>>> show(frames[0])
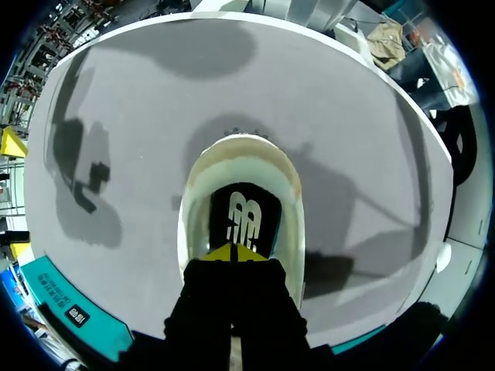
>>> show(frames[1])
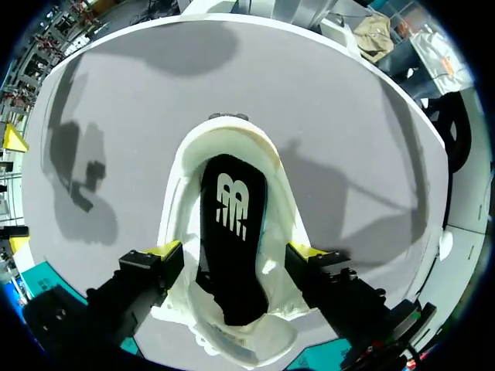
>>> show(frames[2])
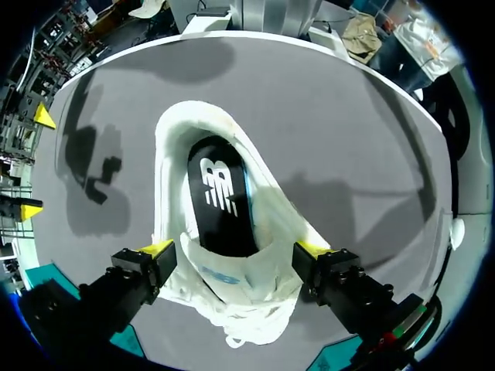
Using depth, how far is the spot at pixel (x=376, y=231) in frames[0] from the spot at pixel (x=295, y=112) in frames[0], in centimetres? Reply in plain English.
The actual distance between the spot at pixel (x=376, y=231) in frames[0] and the spot at pixel (x=295, y=112) in frames[0] is close to 21.9cm.
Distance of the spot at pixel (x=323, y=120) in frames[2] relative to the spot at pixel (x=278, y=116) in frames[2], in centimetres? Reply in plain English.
The spot at pixel (x=278, y=116) in frames[2] and the spot at pixel (x=323, y=120) in frames[2] are 7.4cm apart.
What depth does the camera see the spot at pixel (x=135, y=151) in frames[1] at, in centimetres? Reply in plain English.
The spot at pixel (x=135, y=151) in frames[1] lies at roughly 17.5cm from the camera.
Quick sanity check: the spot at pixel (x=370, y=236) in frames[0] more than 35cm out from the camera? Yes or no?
no
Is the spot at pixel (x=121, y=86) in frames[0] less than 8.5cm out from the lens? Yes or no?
no
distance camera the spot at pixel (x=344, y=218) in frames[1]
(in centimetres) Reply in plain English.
Measured from the camera, the spot at pixel (x=344, y=218) in frames[1] is 19.4cm away.
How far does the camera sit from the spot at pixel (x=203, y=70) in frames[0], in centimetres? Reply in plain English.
Relative to the camera, the spot at pixel (x=203, y=70) in frames[0] sits at a depth of 16.8cm.
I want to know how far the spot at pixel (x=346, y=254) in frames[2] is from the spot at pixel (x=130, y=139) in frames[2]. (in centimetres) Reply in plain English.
Measured in 3D, the distance from the spot at pixel (x=346, y=254) in frames[2] to the spot at pixel (x=130, y=139) in frames[2] is 29.4cm.
